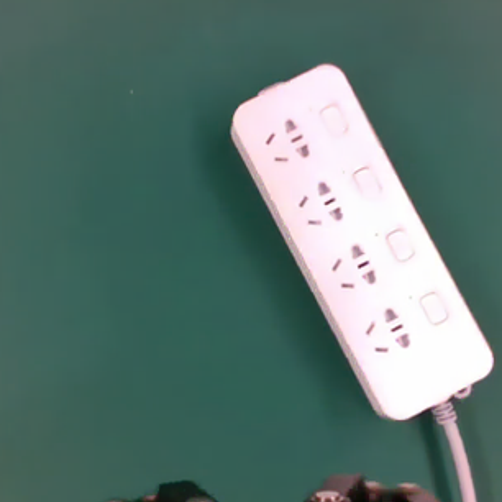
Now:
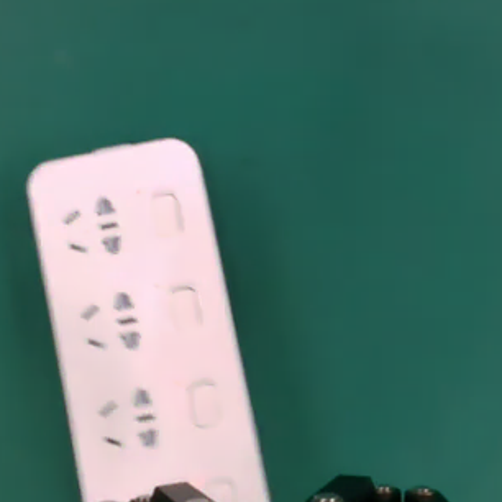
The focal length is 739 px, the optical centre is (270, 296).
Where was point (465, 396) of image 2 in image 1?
out of view
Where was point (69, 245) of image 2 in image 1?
[274, 158]
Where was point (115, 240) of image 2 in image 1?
[304, 147]
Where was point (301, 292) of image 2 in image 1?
[431, 159]
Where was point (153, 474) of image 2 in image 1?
[379, 302]
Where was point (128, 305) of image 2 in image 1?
[328, 191]
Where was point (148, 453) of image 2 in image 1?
[371, 288]
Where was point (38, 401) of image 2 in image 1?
[269, 283]
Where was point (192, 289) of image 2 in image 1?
[368, 168]
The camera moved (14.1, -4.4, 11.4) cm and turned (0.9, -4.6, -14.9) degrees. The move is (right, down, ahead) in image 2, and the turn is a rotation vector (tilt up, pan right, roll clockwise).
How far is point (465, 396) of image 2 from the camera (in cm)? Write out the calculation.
In image 1: out of view, so can't triangulate
Depth ≈ 34.2 cm
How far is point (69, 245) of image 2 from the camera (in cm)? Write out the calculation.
In image 1: (274, 158)
Lens distortion: small
With the camera's turn undone = (274, 158) rotated by (-0.9, 4.6, 14.9) degrees = (367, 182)
Shift in x = 367 - 69 = 298 px
Pixels from centre = 367 - 270 = 97 px
Depth = (focal length * move right - pixels from centre * move ahead) / shift = (739 * 14.1 - 97 * 11.4) / 298 = (10419.9 - 1105.8) / 298 = 9314.1 / 298 = 31.3 cm
